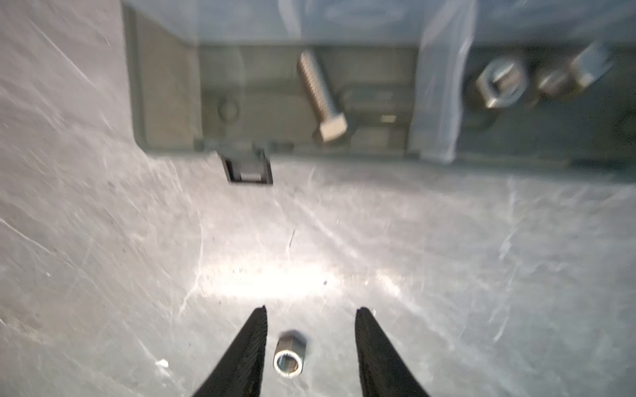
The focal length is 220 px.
Camera distance of the organiser box near (165, 96)?
A) 278mm
B) 127mm
C) 611mm
B
Can you tell if the silver nut near (290, 356) is more than 300mm away from the camera?
A) Yes
B) No
B
I need the actual distance from the silver nut near (290, 356) to the worktop near (103, 240), not the on-screen one.
A) 179mm
B) 115mm
A
Let me check the distance from the organiser box near (165, 96) to the surface at (267, 243).
A) 319mm
B) 156mm
C) 109mm
D) 223mm
C
Can you measure the surface at (107, 200) to the surface at (154, 112)?
A) 111mm
B) 178mm
C) 69mm
A
Please compute the straight-line distance between the surface at (465, 263) and the surface at (332, 104).
A) 135mm
B) 73mm
C) 39mm
D) 252mm
A
What's the as-the-crow-flies distance from the surface at (268, 235) to the surface at (236, 155)?
A) 115mm
B) 73mm
B
